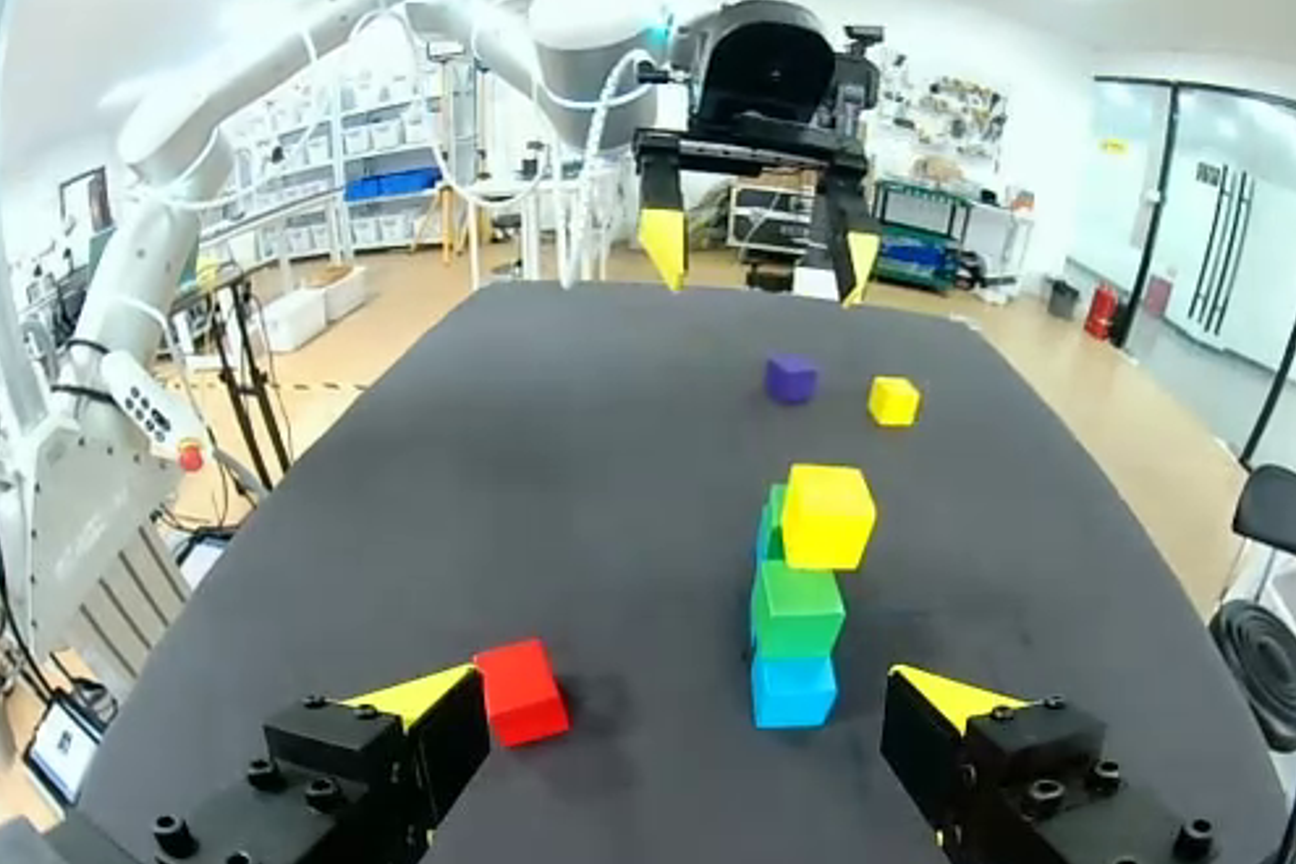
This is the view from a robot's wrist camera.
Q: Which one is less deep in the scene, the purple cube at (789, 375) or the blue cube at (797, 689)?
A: the blue cube
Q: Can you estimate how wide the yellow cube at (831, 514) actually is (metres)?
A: roughly 0.035 metres
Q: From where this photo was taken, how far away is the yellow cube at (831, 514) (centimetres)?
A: roughly 20.3 centimetres
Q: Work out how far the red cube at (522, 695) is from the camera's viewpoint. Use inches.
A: roughly 7.5 inches
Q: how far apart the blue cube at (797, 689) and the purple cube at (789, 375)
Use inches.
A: roughly 11.4 inches
